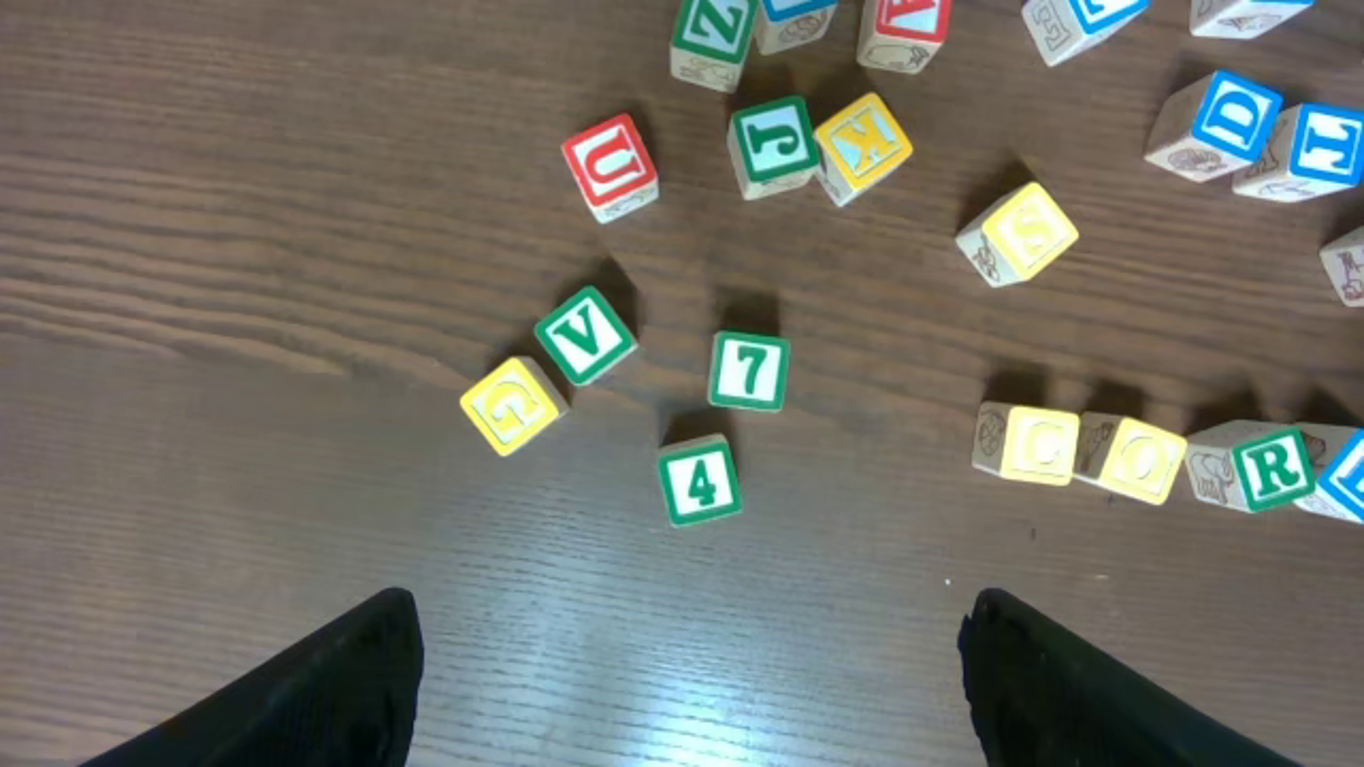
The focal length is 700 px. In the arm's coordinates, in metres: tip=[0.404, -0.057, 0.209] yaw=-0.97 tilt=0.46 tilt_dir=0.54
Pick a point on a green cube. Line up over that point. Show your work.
Green cube: pixel (751, 358)
Where the gripper would land: (669, 466)
Offset right in the picture ≈ 0.033 m
Offset up in the picture ≈ 0.044 m
Picture right, in the arm's axes = (cos(yaw), sin(yaw)) = (cos(-0.97), sin(-0.97)) = (0.565, -0.825)
Picture up, in the arm's axes = (-sin(yaw), cos(yaw)) = (0.825, 0.565)
Move = offset right × picture right + offset up × picture up = 0.033 × (0.565, -0.825) + 0.044 × (0.825, 0.565) = (0.055, -0.002) m
Target = tip + move = (0.404, -0.057) + (0.055, -0.002) = (0.459, -0.059) m
Distance to move = √(0.055² + (-0.002)²) = 0.055 m
Lined up before moving (within 0.02 m)? 0.055 ≥ 0.02, so no
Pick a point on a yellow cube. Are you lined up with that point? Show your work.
Yellow cube: pixel (514, 403)
Where the gripper would land: (669, 466)
Offset right in the picture ≈ -0.063 m
Offset up in the picture ≈ 0.025 m
Picture right, in the arm's axes = (cos(yaw), sin(yaw)) = (cos(-0.97), sin(-0.97)) = (0.565, -0.825)
Picture up, in the arm's axes = (-sin(yaw), cos(yaw)) = (0.825, 0.565)
Move = offset right × picture right + offset up × picture up = -0.063 × (0.565, -0.825) + 0.025 × (0.825, 0.565) = (-0.015, 0.066) m
Target = tip + move = (0.404, -0.057) + (-0.015, 0.066) = (0.389, 0.009) m
Distance to move = √((-0.015)² + 0.066²) = 0.068 m
Lined up (within 0.02 m)? 0.068 ≥ 0.02, so no
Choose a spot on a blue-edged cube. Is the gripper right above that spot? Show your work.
Blue-edged cube: pixel (1215, 124)
Where the gripper would land: (669, 466)
Offset right in the picture ≈ 0.221 m
Offset up in the picture ≈ 0.142 m
Picture right, in the arm's axes = (cos(yaw), sin(yaw)) = (cos(-0.97), sin(-0.97)) = (0.565, -0.825)
Picture up, in the arm's axes = (-sin(yaw), cos(yaw)) = (0.825, 0.565)
Move = offset right × picture right + offset up × picture up = 0.221 × (0.565, -0.825) + 0.142 × (0.825, 0.565) = (0.242, -0.102) m
Target = tip + move = (0.404, -0.057) + (0.242, -0.102) = (0.646, -0.159) m
Distance to move = √(0.242² + (-0.102)²) = 0.263 m
Lined up (within 0.02 m)? 0.263 ≥ 0.02, so no
